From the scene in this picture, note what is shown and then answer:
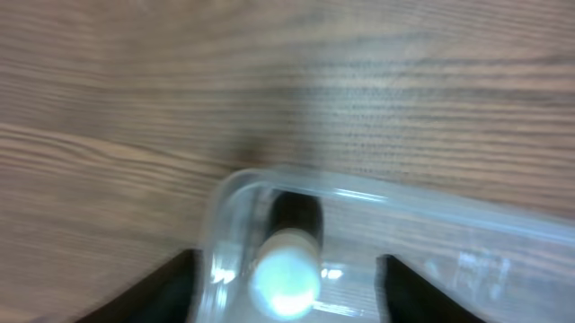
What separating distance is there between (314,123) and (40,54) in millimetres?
219

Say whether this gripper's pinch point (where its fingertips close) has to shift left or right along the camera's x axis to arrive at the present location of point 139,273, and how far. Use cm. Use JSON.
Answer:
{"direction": "left", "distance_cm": 4.0}

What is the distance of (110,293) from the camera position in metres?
0.07

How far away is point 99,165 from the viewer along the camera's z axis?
23.4 cm

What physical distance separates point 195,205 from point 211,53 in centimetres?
11.9

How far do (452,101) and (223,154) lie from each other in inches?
7.08

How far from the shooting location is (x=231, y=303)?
0.25m

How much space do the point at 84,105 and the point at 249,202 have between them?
150 millimetres

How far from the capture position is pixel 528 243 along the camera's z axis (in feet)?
0.76

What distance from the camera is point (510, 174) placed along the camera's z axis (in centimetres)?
22.5

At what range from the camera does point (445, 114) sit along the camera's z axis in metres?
0.22

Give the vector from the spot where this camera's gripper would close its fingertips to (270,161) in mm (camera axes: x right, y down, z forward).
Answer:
(-13, -34, 134)

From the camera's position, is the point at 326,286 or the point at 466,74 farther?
the point at 326,286

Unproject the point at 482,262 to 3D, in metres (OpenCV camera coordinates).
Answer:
(0.158, 0.082, 0.235)

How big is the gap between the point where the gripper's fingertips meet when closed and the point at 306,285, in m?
0.03

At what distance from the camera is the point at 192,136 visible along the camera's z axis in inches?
8.99

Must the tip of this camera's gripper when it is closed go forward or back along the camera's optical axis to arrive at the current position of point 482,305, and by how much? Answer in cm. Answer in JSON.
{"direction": "back", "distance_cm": 3.2}

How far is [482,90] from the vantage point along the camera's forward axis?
0.22 m

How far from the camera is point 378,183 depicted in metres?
0.23

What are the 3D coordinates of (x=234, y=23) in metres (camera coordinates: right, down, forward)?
(-0.041, -0.103, 0.216)

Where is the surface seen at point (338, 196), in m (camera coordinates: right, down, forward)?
(0.039, 0.027, 0.231)

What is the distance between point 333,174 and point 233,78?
0.351 feet

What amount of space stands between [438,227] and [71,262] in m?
0.31
